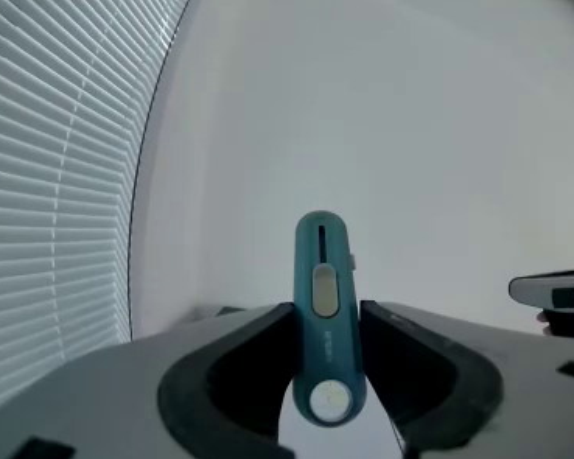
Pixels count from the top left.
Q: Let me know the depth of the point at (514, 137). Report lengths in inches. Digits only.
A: 23.3
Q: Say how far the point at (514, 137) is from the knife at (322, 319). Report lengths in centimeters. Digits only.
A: 102.7
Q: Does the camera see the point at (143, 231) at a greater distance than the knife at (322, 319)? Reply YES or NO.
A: YES
